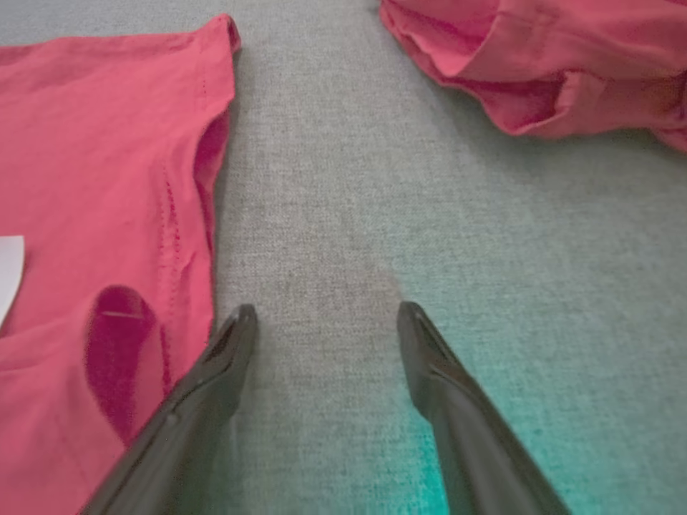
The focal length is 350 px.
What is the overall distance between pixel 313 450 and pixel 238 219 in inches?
2.93

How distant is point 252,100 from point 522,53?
9.9 cm

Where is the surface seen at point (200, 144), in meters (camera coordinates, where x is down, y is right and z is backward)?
(-0.039, -0.049, -0.122)

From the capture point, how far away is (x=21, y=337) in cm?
8.8

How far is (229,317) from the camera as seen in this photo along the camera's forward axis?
93 millimetres

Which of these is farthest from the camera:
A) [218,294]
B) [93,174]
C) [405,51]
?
[405,51]

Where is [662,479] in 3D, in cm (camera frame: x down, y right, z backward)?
(5.5, 7.9, -8.4)

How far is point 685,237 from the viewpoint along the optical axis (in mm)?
122

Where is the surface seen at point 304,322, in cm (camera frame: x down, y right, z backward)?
(1.9, -1.1, -10.0)

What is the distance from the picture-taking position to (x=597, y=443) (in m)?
0.088

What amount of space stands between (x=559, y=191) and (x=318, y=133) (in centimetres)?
9.0

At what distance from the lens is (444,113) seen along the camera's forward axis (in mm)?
148

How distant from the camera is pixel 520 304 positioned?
0.106 m

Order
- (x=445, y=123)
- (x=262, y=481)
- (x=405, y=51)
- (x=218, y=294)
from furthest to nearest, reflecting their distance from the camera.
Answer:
(x=405, y=51) → (x=445, y=123) → (x=218, y=294) → (x=262, y=481)

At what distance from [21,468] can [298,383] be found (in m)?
0.069

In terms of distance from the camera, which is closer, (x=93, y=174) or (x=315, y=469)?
(x=315, y=469)

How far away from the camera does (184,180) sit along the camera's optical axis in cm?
10.9

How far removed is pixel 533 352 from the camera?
0.099 m

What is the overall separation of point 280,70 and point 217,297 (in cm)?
11.3

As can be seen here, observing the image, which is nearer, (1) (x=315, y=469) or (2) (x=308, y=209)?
(1) (x=315, y=469)

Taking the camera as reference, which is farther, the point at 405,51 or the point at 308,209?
the point at 405,51

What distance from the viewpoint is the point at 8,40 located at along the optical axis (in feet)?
0.585

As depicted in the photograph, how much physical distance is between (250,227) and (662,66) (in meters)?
0.139
